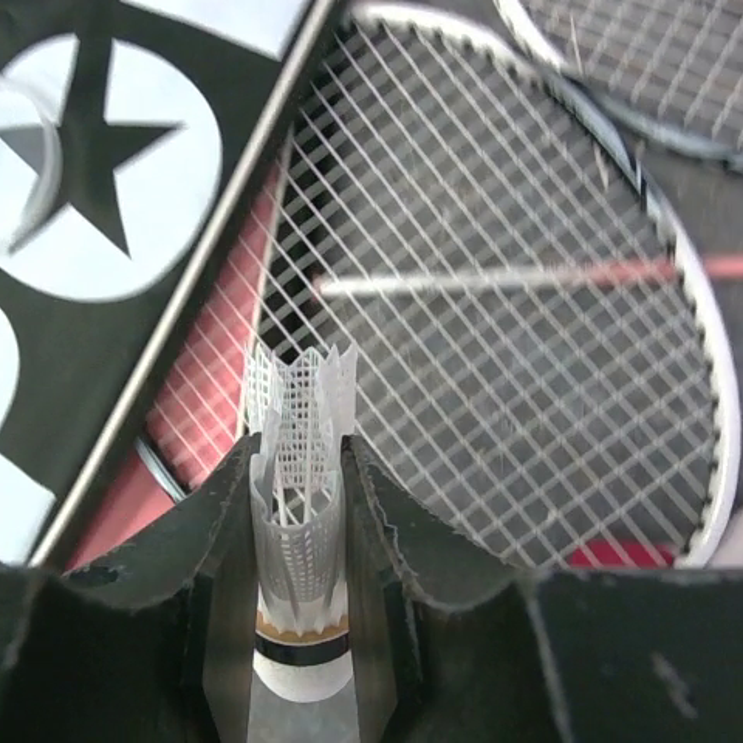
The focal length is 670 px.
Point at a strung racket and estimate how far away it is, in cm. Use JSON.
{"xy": [551, 414], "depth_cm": 23.4}
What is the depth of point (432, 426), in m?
0.242
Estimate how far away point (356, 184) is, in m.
0.248
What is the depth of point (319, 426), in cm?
13.5
